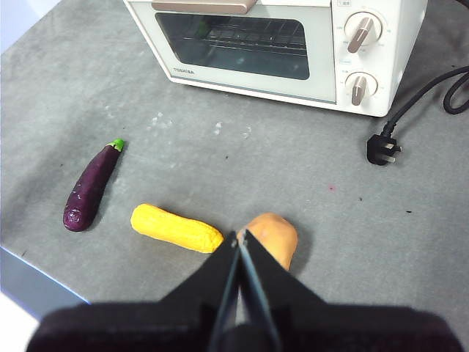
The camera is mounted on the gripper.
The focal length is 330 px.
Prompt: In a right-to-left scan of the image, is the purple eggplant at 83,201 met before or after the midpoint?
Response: after

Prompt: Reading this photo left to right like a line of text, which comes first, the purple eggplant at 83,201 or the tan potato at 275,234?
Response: the purple eggplant

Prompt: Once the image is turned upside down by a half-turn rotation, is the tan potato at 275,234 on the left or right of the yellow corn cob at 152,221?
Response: left

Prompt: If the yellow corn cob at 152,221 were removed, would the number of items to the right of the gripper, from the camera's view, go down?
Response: no

